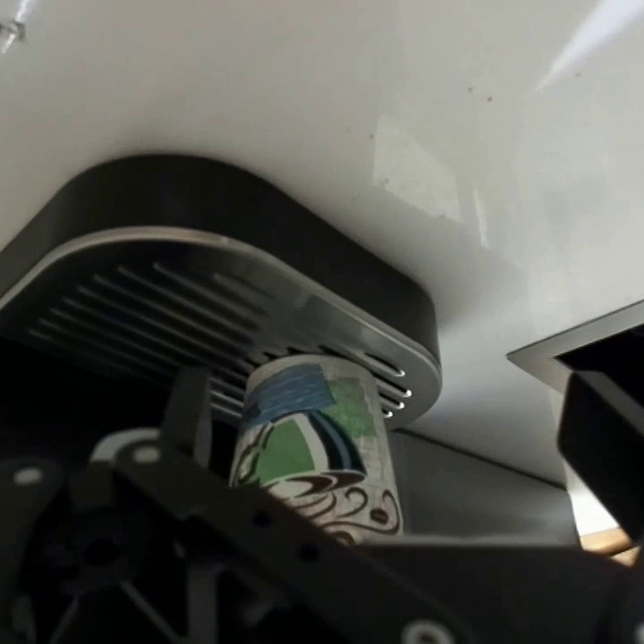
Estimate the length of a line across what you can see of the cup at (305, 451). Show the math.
Actual span ≈ 6.4 cm
Endpoints: (231, 465), (388, 437)
Span in pixels = √((388 − 231)² + (465 − 437)²) = 159 px
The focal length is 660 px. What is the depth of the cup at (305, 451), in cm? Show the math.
Distance = focal length × actual span ÷ span in pixels = 660 × 6.4 ÷ 159 = 26.6 cm
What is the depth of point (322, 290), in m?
0.246
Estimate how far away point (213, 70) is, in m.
0.209
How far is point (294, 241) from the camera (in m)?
0.244
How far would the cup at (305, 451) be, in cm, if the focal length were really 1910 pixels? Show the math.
Distance = focal length × actual span ÷ span in pixels = 1910 × 6.4 ÷ 159 = 76.9 cm
